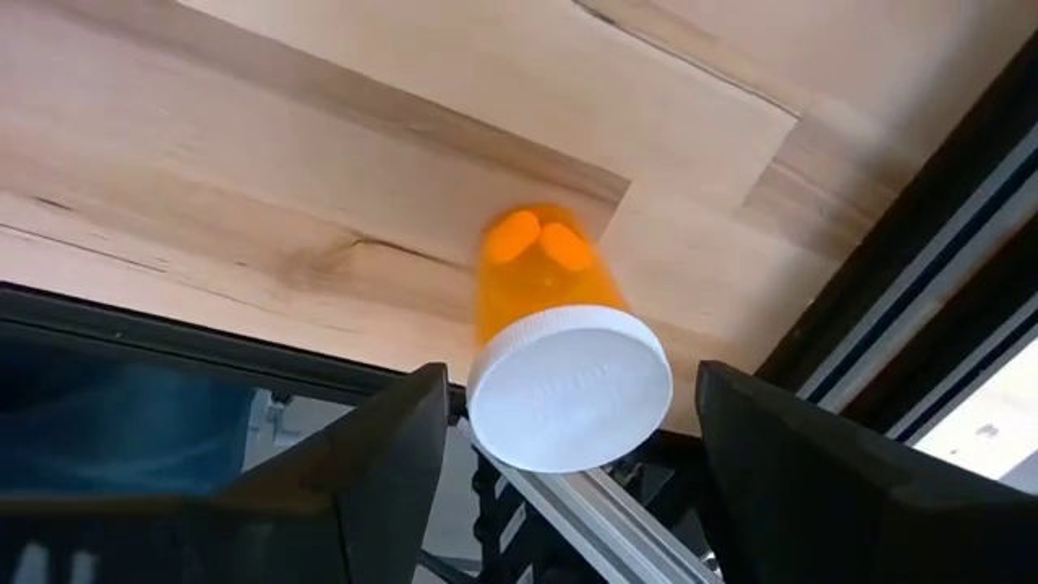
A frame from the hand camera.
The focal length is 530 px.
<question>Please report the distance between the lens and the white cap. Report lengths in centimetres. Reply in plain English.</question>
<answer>It's 11.4 cm away.</answer>
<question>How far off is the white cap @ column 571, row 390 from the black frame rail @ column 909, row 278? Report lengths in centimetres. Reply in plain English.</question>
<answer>13.8 cm</answer>
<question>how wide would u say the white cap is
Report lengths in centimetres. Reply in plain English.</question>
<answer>The white cap: about 4.5 cm.</answer>
